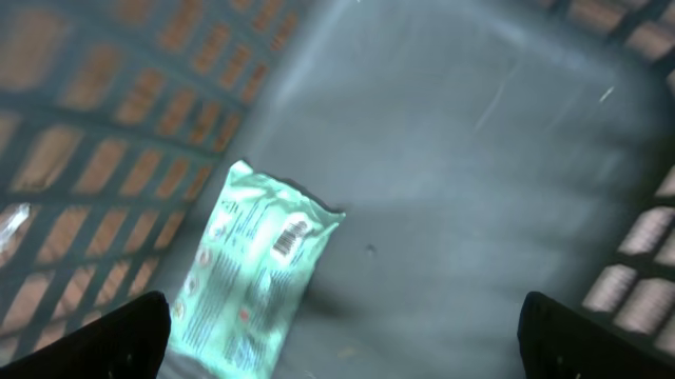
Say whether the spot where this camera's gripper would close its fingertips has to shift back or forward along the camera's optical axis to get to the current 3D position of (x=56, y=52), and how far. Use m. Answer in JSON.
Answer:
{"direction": "forward", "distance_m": 0.018}

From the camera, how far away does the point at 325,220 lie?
22.7 centimetres

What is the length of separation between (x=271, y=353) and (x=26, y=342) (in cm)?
12.8

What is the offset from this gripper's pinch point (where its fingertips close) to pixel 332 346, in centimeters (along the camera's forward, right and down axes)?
(13.3, -0.3, 7.1)

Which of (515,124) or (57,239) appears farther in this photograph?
(515,124)

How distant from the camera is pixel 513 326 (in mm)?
211

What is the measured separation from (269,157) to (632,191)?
22.5 cm

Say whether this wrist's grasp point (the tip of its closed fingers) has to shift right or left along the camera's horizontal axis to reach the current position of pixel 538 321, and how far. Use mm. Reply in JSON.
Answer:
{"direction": "right", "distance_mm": 51}

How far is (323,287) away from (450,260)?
8.5 centimetres

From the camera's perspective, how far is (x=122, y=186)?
16.9 centimetres

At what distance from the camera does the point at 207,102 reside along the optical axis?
18.9cm

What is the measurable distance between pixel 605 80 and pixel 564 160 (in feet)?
0.175

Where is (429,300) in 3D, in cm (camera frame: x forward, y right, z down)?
(22.0, 5.8, 7.1)

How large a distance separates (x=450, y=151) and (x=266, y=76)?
12.9cm

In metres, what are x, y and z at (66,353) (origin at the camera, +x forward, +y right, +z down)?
(0.061, -0.049, 0.030)

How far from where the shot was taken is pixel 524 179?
0.699 ft

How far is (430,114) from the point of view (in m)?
0.223

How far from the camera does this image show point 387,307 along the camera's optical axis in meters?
0.224

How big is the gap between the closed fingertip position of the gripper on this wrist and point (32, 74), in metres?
0.124

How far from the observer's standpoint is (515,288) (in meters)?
0.211

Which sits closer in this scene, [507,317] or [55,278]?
[55,278]

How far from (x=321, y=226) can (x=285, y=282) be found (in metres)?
0.042

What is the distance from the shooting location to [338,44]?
0.233 meters

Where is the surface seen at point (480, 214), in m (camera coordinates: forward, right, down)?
(0.217, 0.090, 0.015)
